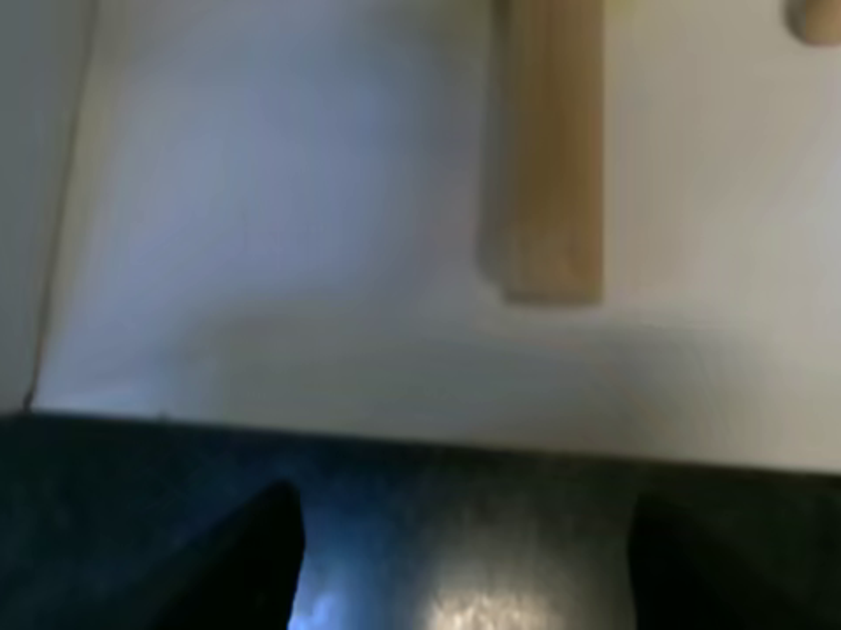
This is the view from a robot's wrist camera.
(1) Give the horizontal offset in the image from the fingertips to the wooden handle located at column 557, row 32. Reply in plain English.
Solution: 1.4 centimetres right, more or less.
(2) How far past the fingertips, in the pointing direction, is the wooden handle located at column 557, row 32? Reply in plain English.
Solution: Approx. 2.9 centimetres.
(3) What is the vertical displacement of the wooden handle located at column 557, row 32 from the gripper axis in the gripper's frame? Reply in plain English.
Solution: That's 7.1 centimetres up, gripper frame.
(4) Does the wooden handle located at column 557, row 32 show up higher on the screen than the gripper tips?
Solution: Yes.
